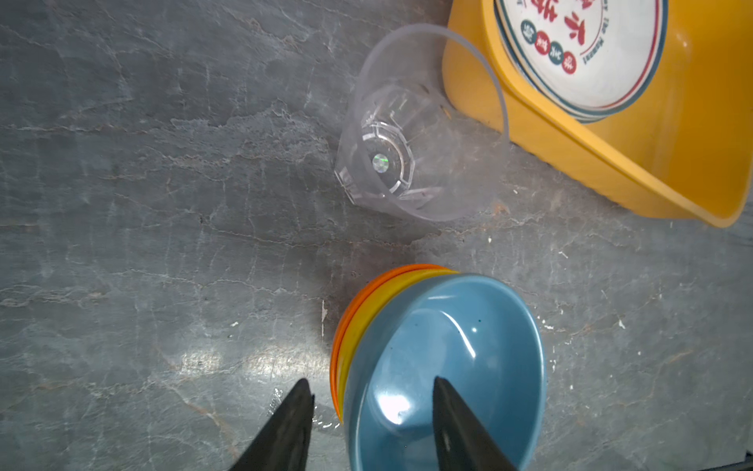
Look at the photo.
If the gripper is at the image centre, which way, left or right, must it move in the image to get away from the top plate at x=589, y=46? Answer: Left.
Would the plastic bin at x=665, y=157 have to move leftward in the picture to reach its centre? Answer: Yes.
